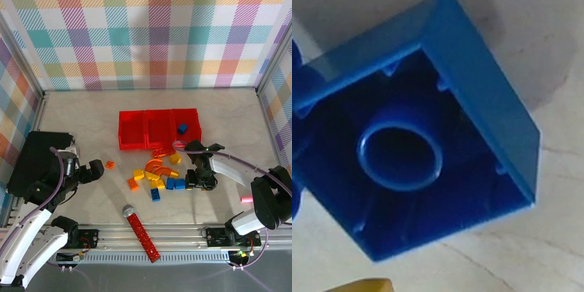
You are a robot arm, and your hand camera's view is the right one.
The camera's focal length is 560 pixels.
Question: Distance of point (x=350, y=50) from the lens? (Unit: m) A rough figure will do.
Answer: 0.09 m.

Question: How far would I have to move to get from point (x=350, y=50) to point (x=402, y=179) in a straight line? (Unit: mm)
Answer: 23 mm.

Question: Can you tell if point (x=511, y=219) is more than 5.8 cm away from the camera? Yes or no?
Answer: Yes.

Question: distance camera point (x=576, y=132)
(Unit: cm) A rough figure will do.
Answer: 10 cm.

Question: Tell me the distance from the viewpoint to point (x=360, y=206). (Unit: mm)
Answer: 99 mm.

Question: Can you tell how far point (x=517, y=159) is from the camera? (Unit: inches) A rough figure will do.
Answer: 3 in.

